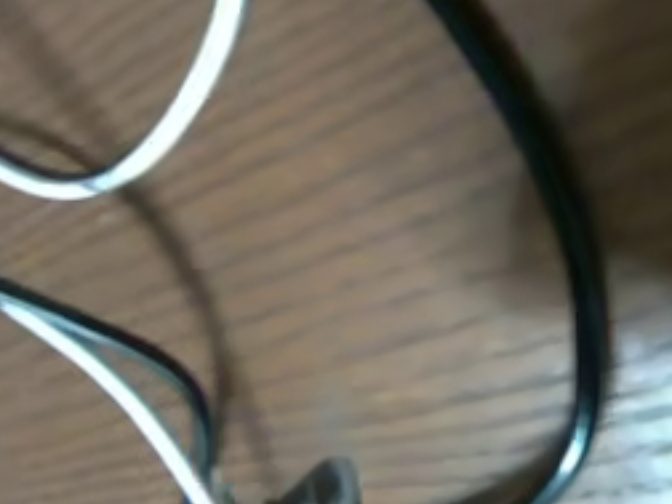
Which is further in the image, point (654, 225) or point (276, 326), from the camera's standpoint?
point (276, 326)

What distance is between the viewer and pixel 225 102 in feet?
0.450

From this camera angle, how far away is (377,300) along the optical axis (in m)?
0.131

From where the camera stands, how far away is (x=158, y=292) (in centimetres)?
15.9

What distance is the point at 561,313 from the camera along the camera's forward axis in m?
0.114

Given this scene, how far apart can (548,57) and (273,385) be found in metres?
0.074

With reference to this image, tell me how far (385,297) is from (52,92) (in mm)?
70

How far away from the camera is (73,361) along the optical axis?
0.584 feet

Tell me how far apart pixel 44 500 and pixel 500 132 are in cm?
13.7

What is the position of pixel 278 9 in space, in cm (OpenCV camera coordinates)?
(-0.7, -3.4, 12.6)

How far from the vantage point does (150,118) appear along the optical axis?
0.147 metres

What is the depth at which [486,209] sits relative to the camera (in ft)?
0.380

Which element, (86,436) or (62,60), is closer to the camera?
(62,60)

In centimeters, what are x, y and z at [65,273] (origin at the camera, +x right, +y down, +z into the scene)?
(-4.8, 0.4, 17.2)

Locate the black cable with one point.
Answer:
(574,265)

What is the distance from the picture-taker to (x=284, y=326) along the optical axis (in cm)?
14.4

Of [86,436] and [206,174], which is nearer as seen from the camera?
[206,174]

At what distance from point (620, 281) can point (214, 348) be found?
0.075 metres
